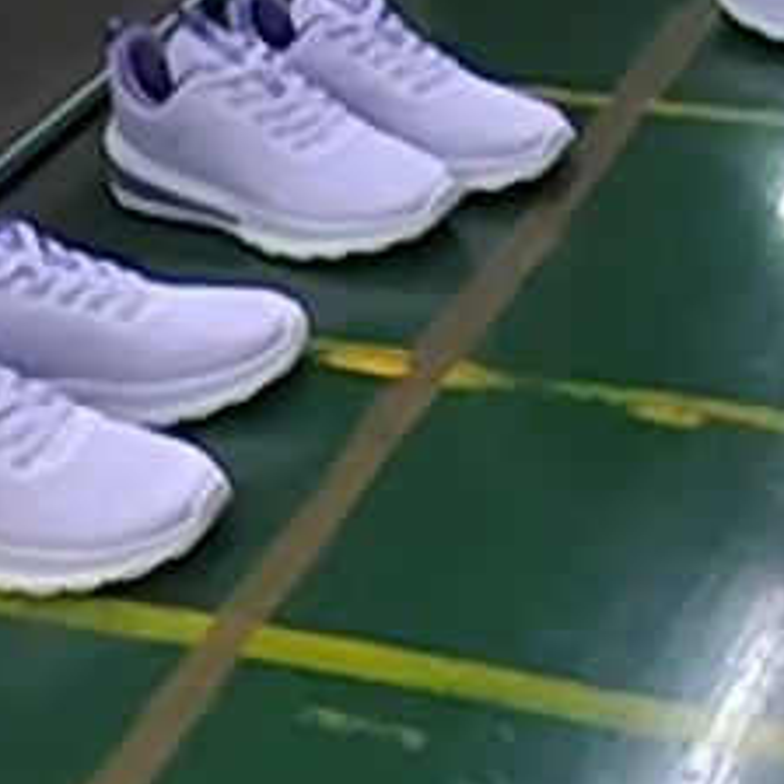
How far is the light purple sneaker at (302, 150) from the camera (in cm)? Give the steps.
Edge pixels: (107, 80), (459, 198)
Actual size parallel to the image plane: about 24.6 cm
Size in pixels = sqrt((459 - 107)^2 + (198 - 80)^2) = 371 px
Focal length: about 1980 px
Distance = focal length * actual size / size in pixels = 1980 * 24.6 / 371 = 131.3 cm
